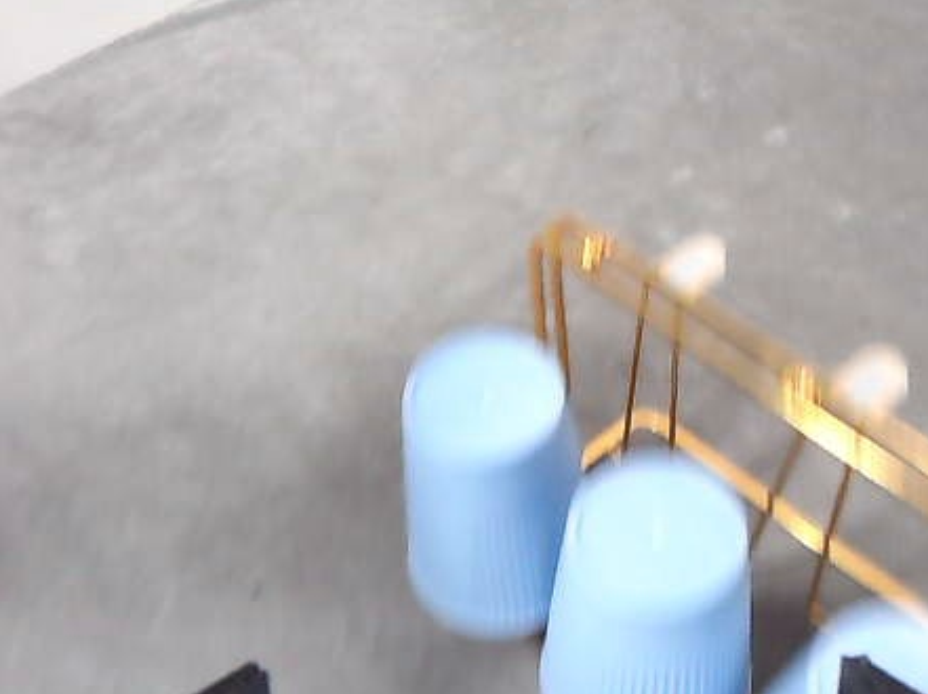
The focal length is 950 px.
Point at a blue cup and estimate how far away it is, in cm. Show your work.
Location: (644, 667)
Edges: (549, 614), (749, 619)
Apparent size = √((749 - 549)² + (619 - 614)²) = 200 px
Actual size ≈ 6.6 cm
Depth = focal length × actual size / apparent size = 950 × 6.6 / 200 = 31.4 cm
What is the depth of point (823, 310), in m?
0.53
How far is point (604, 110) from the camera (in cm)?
63.9
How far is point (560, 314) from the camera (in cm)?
37.1
